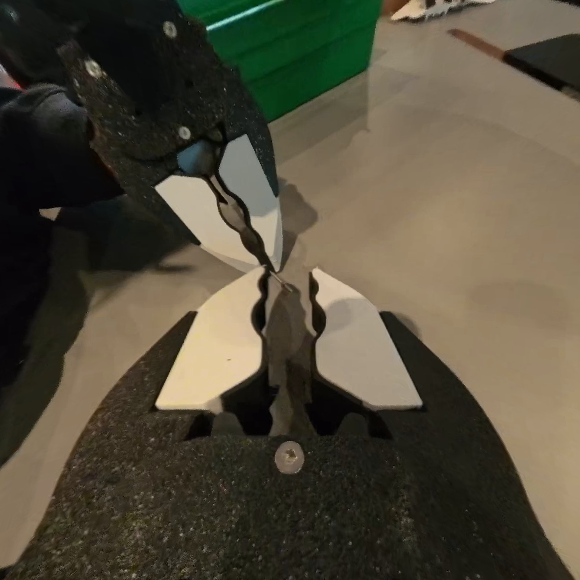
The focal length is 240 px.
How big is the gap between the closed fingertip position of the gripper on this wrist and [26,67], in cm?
144.4

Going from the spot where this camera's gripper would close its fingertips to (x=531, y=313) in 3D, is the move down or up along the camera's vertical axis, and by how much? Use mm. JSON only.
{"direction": "down", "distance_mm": 25}

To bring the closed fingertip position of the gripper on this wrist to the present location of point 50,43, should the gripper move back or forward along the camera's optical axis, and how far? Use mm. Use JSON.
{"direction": "forward", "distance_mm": 743}

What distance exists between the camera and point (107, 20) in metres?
0.107

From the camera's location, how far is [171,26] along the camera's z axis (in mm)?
116

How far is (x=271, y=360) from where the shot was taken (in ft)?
0.529

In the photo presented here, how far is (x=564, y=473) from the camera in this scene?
11.3cm

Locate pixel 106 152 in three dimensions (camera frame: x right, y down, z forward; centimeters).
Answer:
(-9.6, -7.2, 12.6)

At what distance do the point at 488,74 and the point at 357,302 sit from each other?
406 millimetres

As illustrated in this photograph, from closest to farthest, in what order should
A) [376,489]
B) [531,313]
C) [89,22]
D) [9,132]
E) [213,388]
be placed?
[376,489] < [213,388] < [89,22] < [531,313] < [9,132]

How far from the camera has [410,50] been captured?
1.220 ft

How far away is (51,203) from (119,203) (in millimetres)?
63

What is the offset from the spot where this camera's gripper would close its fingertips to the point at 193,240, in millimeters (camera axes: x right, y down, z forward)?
(-62, -21, 12)

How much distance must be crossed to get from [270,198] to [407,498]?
0.158m

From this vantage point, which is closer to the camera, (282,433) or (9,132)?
(282,433)

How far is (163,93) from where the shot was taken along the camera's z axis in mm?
123

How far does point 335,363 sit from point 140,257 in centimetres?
22.6

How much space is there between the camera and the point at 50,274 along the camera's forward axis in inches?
9.25

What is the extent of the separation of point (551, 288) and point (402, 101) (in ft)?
0.905

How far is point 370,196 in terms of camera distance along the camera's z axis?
225 millimetres

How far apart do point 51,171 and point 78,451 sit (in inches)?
9.75

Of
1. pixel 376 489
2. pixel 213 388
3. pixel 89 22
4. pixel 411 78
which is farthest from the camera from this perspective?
pixel 411 78

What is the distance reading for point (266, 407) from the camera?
0.480 feet

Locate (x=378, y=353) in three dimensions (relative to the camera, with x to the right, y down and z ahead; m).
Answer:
(0.028, 0.020, 0.076)

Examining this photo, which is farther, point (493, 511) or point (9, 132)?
point (9, 132)

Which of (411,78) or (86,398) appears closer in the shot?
(86,398)

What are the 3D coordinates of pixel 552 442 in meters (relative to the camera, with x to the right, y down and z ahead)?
(0.128, 0.075, 0.119)
